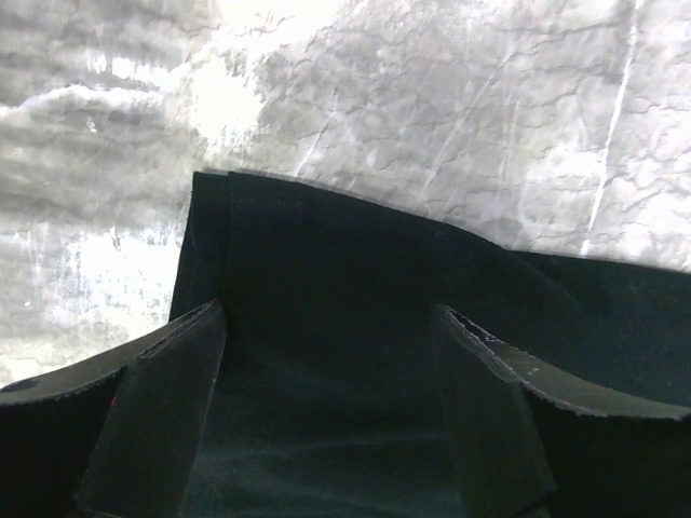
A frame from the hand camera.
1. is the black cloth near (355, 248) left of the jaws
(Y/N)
N
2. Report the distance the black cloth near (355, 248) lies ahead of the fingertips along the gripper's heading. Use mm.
24 millimetres
